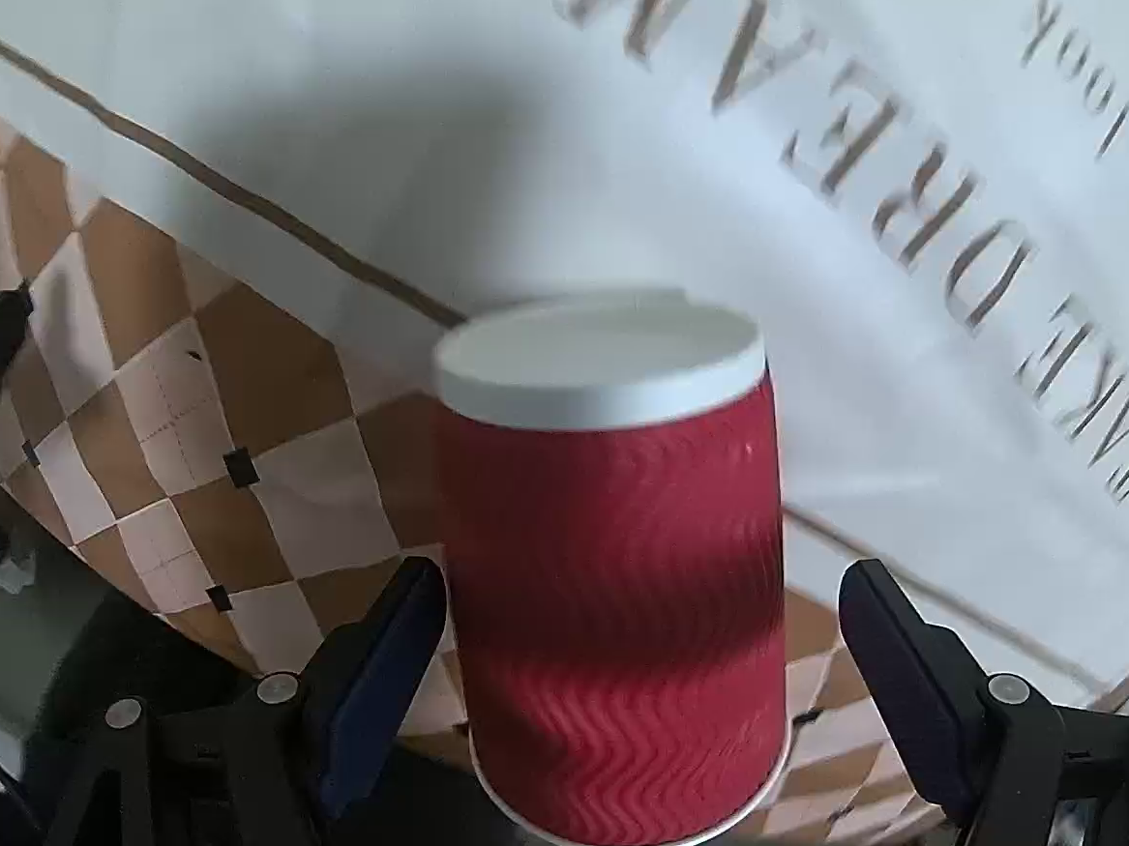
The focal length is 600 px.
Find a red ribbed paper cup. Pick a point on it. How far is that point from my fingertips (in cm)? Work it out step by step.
Where the fingertips would meet: at (644, 572), depth ~ 12.9 cm
Red ribbed paper cup: at (617, 602), depth ~ 9.0 cm
Ahead = object depth - fingertip depth = 9.0 - 12.9 = -3.9 cm
Right of the fingertips ~ -0.5 cm
Down from the fingertips ~ -0.6 cm
Distance = sqrt(ahead**2 + right**2 + down**2) = sqrt((-3.9)**2 + (-0.5)**2 + (-0.6)**2) = 4.0 cm
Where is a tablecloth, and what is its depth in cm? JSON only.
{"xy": [549, 138], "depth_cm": 10.5}
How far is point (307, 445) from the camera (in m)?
0.144
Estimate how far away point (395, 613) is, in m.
0.092
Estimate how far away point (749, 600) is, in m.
0.100
